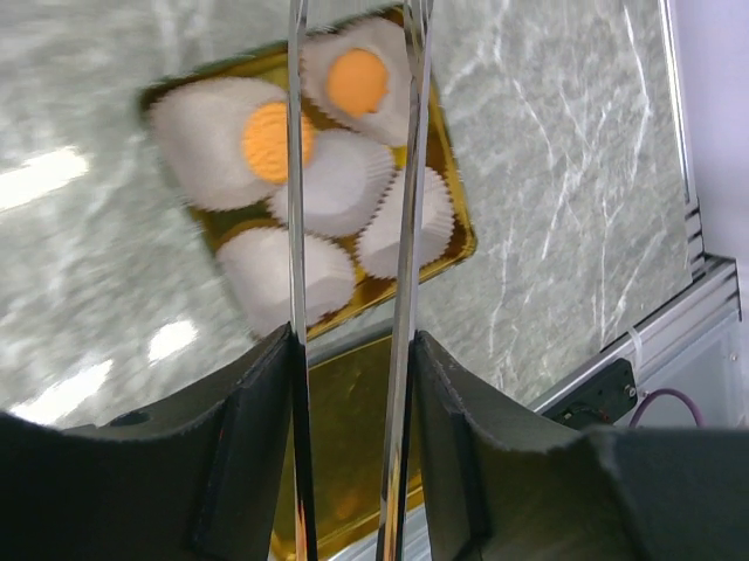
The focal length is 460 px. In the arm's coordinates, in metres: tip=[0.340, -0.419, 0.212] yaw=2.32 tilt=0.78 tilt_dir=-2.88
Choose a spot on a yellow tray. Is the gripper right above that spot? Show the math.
Yellow tray: at (263, 63)
Where the gripper would land: (255, 257)
Error right in the picture ≈ 0.008 m
Error up in the picture ≈ 0.121 m
Picture right, in the arm's axes = (cos(yaw), sin(yaw)) = (cos(2.32), sin(2.32)) = (-0.681, 0.732)
Picture up, in the arm's axes = (-sin(yaw), cos(yaw)) = (-0.732, -0.681)
Move = error right × picture right + error up × picture up = 0.008 × (-0.681, 0.732) + 0.121 × (-0.732, -0.681) = (-0.094, -0.077) m
Goal = tip + move = (0.340, -0.419) + (-0.094, -0.077) = (0.246, -0.496) m
Distance to move = √((-0.094)² + (-0.077)²) = 0.122 m
Lined up (within 0.02 m)? 0.122 ≥ 0.02, so no
